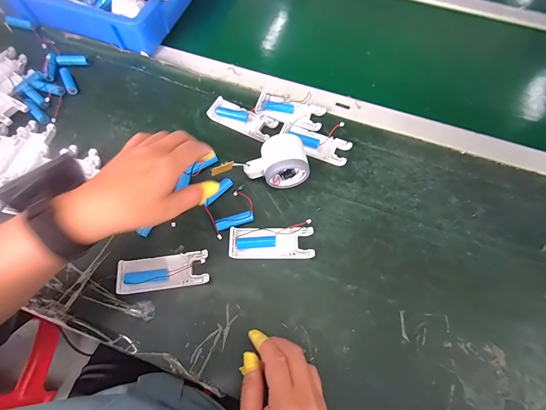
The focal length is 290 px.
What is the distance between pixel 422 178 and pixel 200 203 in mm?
318

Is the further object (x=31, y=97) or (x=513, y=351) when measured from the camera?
(x=31, y=97)

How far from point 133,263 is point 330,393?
268mm

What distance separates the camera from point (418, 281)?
361 mm

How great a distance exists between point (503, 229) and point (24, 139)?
0.681 m

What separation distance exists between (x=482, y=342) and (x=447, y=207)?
0.170 m

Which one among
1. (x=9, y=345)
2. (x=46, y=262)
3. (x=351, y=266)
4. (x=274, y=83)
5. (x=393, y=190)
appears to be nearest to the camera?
(x=46, y=262)

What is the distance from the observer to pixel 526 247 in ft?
1.254

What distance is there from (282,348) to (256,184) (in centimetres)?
21.5

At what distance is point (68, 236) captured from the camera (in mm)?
241

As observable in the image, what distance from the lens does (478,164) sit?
432mm

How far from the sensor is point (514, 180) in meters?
0.420

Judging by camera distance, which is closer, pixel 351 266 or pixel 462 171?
pixel 351 266

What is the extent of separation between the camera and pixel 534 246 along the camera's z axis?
383 millimetres

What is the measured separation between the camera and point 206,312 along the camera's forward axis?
13.48 inches

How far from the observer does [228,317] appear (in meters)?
0.340

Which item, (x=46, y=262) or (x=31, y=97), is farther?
(x=31, y=97)

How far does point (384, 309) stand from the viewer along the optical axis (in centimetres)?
34.9

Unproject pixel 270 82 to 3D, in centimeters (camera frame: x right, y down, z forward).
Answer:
(-0.5, -20.4, 48.6)

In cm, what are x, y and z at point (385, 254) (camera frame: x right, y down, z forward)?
(14.5, 6.4, 37.6)

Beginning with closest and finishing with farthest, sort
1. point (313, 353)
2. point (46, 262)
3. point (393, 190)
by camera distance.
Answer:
point (46, 262), point (313, 353), point (393, 190)

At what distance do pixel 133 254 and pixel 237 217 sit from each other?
0.140 metres

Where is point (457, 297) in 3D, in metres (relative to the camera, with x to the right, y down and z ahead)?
(0.225, 0.113, 0.354)
